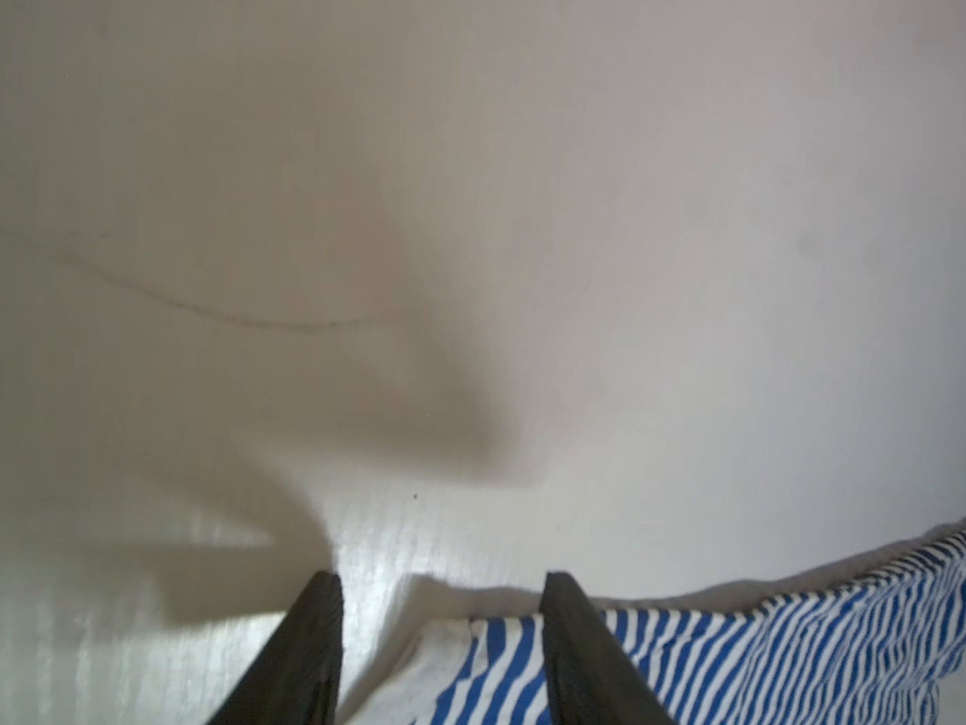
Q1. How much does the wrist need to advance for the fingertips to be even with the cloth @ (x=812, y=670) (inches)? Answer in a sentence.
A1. The remaining forward travel before the fingers are even with the cloth @ (x=812, y=670) is 2.1 in.

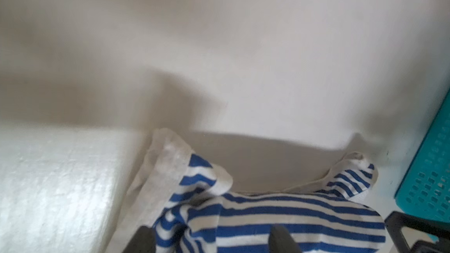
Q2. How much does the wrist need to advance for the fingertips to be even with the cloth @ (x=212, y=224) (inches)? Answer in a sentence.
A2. The remaining forward travel before the fingers are even with the cloth @ (x=212, y=224) is 0.9 in.

